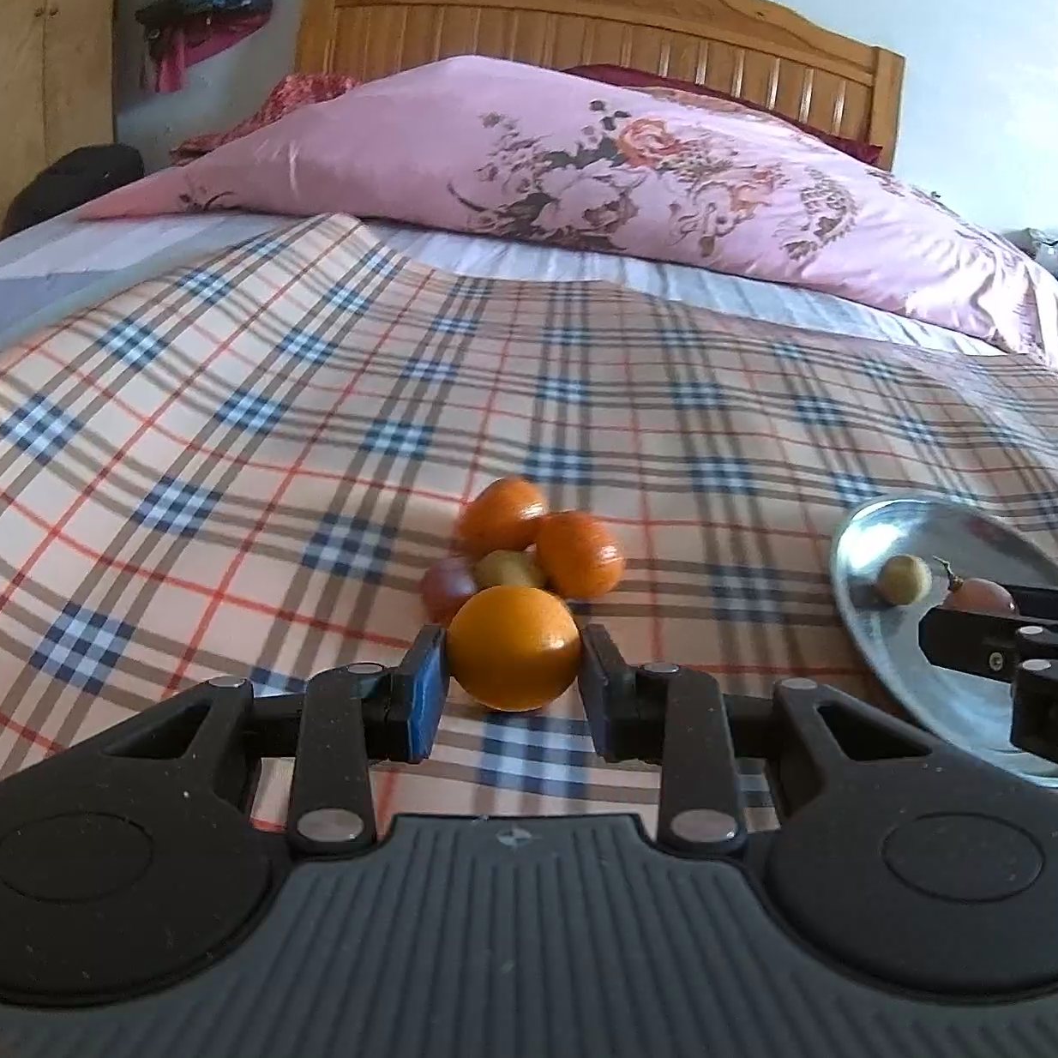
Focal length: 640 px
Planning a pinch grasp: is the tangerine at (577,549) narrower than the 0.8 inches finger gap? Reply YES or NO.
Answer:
NO.
